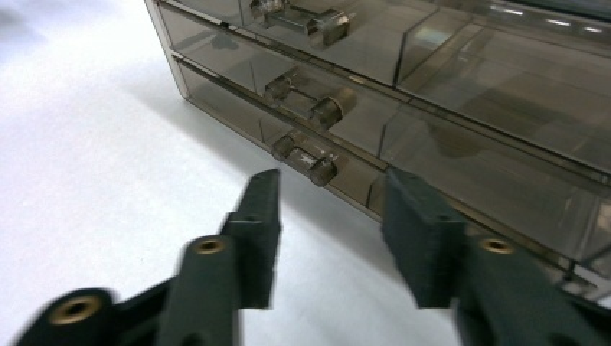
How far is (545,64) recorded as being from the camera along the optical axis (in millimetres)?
70

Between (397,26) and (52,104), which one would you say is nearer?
(397,26)

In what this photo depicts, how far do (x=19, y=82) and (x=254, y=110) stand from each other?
21.5cm

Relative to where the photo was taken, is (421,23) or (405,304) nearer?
(421,23)

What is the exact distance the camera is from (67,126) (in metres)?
0.207

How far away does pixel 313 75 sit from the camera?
0.122 m

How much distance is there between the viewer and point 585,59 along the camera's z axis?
2.57 inches

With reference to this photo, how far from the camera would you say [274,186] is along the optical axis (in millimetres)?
90

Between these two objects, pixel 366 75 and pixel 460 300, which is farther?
pixel 366 75

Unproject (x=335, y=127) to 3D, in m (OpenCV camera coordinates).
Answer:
(0.013, -0.019, 0.132)

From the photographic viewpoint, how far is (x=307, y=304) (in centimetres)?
12.7

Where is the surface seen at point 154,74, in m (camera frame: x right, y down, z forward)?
(-0.117, -0.077, 0.243)

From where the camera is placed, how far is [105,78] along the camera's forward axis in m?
0.242

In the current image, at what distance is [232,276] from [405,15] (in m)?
0.079

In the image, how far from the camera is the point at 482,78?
8.1 cm

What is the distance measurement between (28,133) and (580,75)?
277 mm

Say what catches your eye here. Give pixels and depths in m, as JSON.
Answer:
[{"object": "lowest drawer handle", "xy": [306, 156], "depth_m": 0.152}]

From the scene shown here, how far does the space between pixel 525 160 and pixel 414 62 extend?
41 mm
